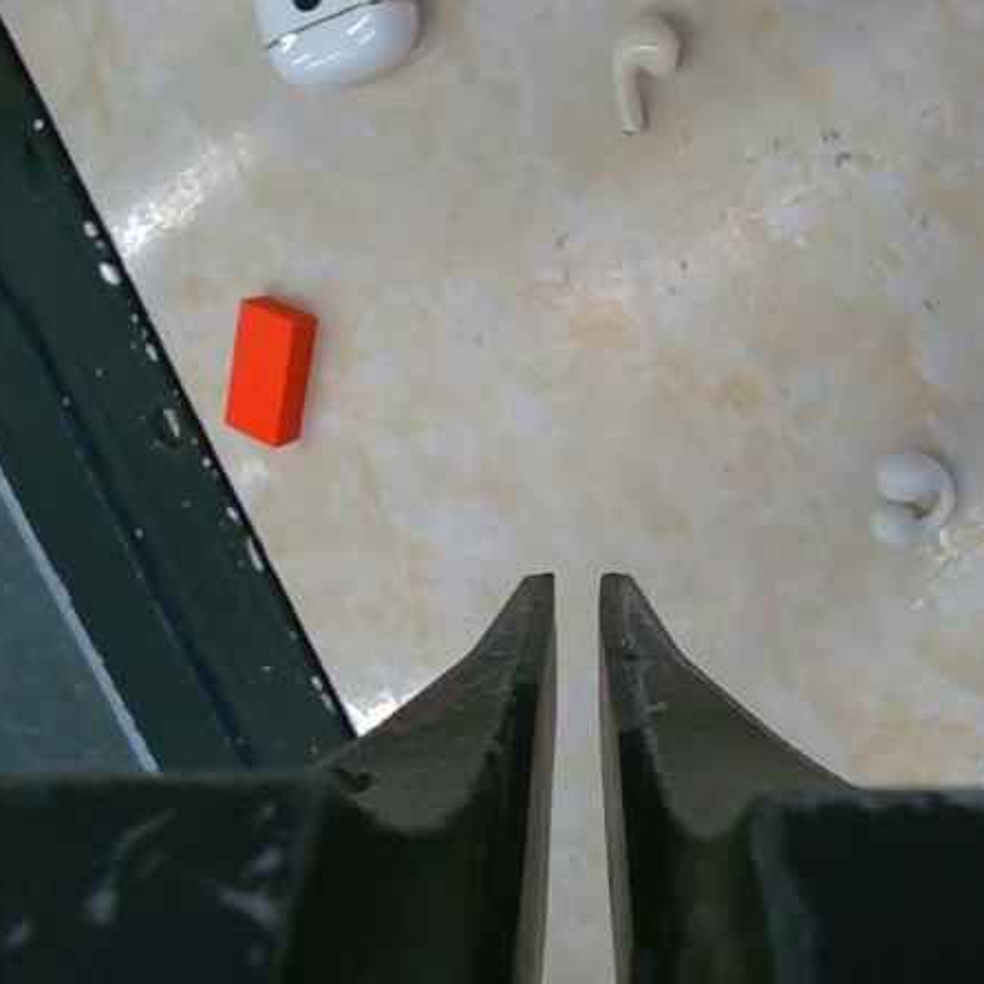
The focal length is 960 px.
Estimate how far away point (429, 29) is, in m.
0.30
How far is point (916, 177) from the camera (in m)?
0.25
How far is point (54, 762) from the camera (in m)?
0.47
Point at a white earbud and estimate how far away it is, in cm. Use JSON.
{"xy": [647, 51], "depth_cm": 26.7}
